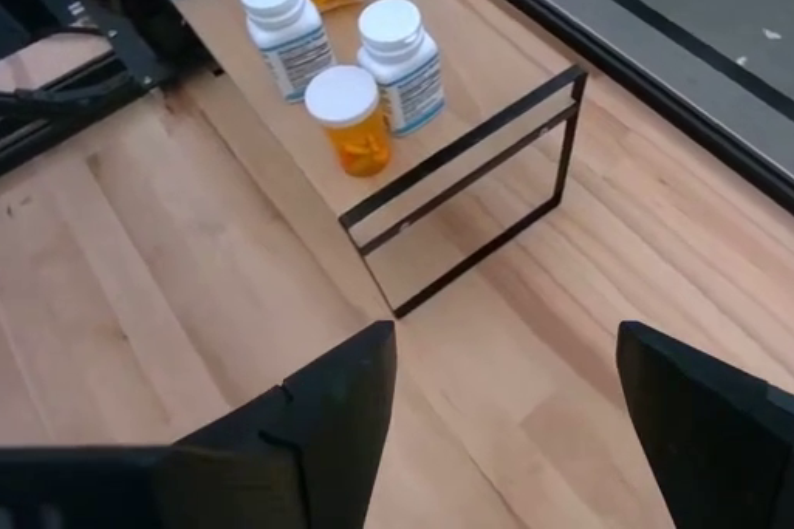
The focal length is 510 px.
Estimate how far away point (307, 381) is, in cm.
7.6
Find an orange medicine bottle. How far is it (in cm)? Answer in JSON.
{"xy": [342, 93], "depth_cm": 31.1}
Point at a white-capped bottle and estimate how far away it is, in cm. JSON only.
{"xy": [285, 23], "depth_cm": 33.7}
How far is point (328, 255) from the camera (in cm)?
50.3
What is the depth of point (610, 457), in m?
0.41
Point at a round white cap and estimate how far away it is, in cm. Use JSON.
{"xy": [392, 16], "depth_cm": 31.4}
